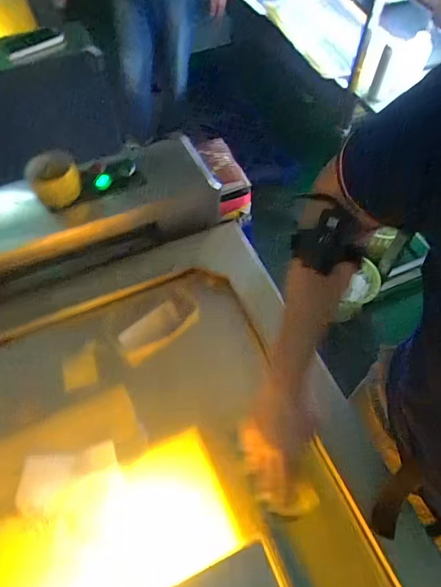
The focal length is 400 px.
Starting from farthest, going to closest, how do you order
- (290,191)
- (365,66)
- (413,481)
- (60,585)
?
(290,191) > (365,66) > (60,585) > (413,481)

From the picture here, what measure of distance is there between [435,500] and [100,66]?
1.203m

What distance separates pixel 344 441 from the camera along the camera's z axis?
0.523 metres

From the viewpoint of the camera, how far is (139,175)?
73.5cm

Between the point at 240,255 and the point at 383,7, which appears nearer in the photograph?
the point at 240,255

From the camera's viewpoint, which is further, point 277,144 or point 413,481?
point 277,144

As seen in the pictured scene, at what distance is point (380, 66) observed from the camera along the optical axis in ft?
4.093

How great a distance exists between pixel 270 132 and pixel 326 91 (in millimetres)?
248

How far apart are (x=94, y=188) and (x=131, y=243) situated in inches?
4.69

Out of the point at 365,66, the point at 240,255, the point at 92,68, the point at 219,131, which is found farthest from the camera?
the point at 219,131

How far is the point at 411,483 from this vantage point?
500 mm

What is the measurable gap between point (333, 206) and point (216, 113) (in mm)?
1614

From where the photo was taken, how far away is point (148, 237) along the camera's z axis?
0.770 metres

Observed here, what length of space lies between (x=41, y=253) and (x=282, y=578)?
2.047 feet

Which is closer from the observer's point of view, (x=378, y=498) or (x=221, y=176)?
(x=378, y=498)

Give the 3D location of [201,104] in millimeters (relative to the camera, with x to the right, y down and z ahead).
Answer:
(-96, -954, 2010)

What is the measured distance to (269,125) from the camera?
1576 mm

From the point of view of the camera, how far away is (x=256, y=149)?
1764mm

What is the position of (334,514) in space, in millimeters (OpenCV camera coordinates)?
(145, 281, 503)

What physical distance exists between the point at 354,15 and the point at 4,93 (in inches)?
60.76

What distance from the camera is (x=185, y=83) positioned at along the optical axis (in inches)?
85.03

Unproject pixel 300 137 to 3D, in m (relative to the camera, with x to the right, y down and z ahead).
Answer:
(0.307, -0.599, 1.526)

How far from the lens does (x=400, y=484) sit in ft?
1.649
